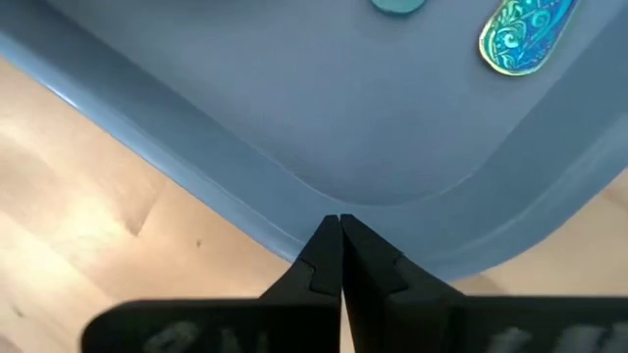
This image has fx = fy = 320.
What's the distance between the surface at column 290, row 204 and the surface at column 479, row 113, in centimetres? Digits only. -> 7.5
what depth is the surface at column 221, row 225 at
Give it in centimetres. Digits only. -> 14.4
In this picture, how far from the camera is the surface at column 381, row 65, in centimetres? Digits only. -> 11.0
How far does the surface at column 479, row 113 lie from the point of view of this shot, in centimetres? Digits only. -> 10.8
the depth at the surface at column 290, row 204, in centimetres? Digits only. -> 12.4
